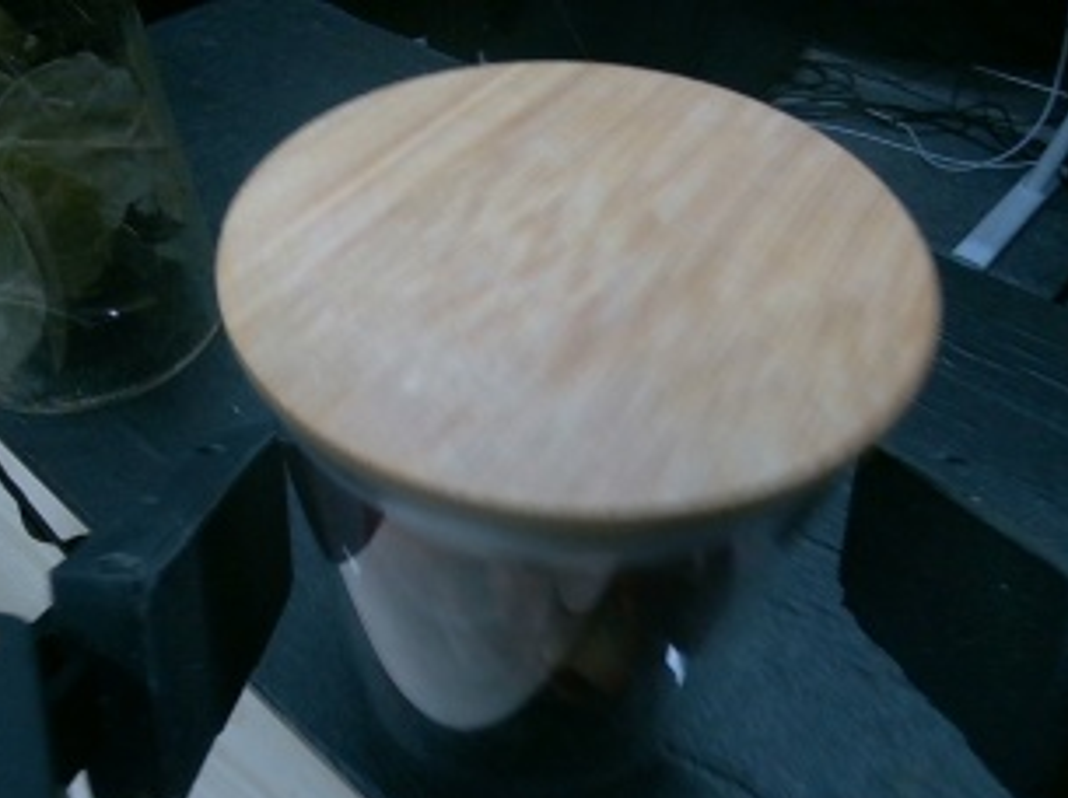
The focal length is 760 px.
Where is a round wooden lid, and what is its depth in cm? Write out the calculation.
Position in the image: (583, 295)
Edge pixels: (222, 297), (936, 297)
Size in the image = 936 − 222 = 714 px
Actual size ≈ 6.3 cm
Distance from the camera = focal length × actual size ÷ size in the image = 760 × 6.3 ÷ 714 = 6.7 cm
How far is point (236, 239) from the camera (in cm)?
7.1
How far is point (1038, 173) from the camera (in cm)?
164.5
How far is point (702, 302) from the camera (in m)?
0.067
